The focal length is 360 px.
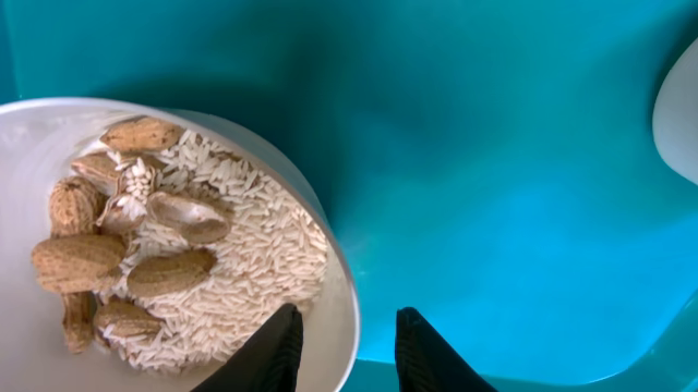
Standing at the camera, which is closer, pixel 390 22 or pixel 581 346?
pixel 390 22

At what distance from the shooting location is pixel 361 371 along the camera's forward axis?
16.5 cm

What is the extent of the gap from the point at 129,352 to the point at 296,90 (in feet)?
0.372

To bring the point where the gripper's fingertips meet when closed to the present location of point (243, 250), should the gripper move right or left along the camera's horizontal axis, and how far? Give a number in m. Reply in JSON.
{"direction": "left", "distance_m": 0.035}

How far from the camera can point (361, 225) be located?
0.137 m

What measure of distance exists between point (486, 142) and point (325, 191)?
60 millimetres

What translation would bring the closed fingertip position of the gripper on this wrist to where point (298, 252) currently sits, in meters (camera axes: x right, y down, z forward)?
(-0.017, -0.015, 0.028)

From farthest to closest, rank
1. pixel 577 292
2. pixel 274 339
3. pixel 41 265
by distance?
pixel 577 292 → pixel 41 265 → pixel 274 339

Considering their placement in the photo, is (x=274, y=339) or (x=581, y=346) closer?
(x=274, y=339)

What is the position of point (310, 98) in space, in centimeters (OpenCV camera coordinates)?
(-1.3, -3.3, 11.7)

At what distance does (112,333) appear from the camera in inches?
4.83

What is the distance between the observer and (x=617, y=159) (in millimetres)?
126

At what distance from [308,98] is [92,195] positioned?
0.245 feet

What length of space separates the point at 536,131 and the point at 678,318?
0.118 m

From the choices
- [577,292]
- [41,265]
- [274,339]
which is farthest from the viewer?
[577,292]

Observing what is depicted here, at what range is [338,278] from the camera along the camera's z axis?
0.117 m

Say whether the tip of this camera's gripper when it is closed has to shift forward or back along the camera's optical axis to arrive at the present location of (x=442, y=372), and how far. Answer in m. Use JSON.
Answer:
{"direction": "back", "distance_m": 0.035}

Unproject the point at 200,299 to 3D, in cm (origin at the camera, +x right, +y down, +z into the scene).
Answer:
(-5.3, 3.6, 12.5)

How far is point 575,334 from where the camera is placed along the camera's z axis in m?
0.162

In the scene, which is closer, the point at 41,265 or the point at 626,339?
the point at 41,265

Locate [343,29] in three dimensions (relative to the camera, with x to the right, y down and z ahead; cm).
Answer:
(-0.2, -5.1, 10.9)

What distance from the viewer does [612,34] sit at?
10.9 centimetres

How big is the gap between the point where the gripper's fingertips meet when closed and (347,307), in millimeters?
6

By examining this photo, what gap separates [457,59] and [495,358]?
13.7cm

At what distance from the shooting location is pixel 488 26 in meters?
0.108

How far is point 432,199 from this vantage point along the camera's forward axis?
0.435 feet

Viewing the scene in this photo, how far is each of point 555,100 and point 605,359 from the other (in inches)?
5.26
